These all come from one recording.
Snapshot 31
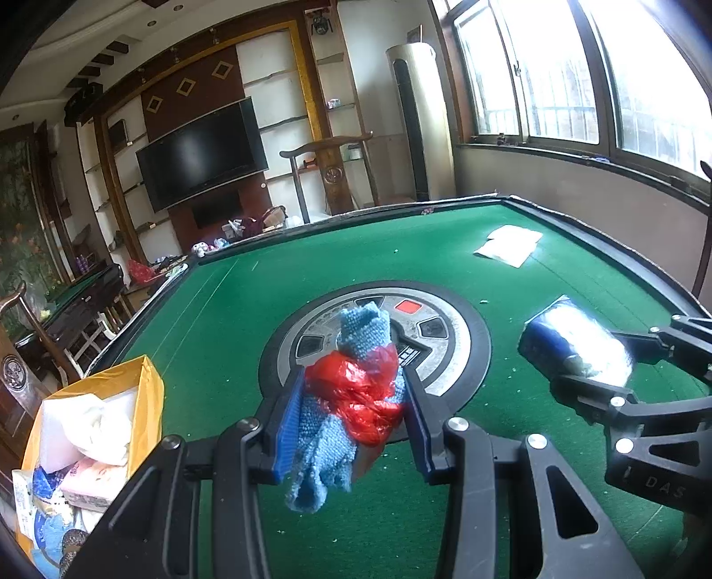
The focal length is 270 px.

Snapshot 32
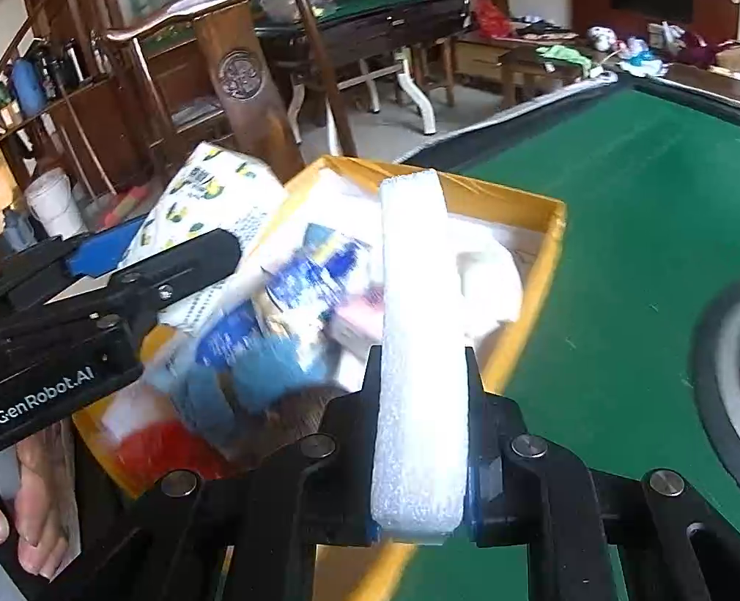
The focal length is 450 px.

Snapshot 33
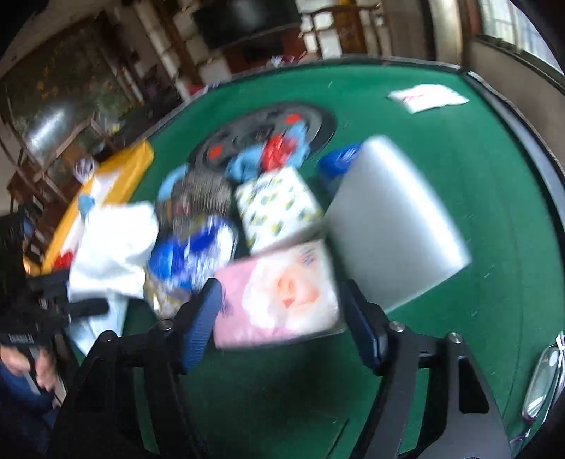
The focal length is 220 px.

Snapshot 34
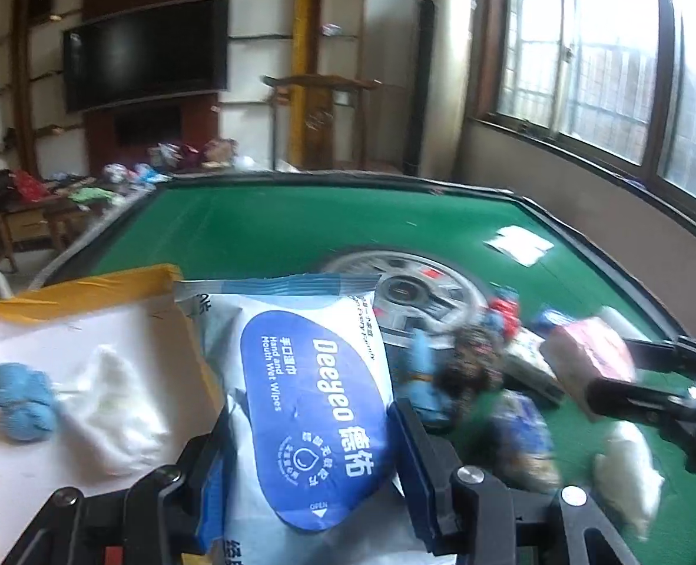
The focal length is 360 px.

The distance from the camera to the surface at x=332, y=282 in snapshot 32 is 10.9 in.
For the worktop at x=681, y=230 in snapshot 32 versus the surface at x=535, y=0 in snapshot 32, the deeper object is the surface at x=535, y=0 in snapshot 32.
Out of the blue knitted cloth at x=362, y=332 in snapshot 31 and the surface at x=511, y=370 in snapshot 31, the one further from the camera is the surface at x=511, y=370 in snapshot 31.
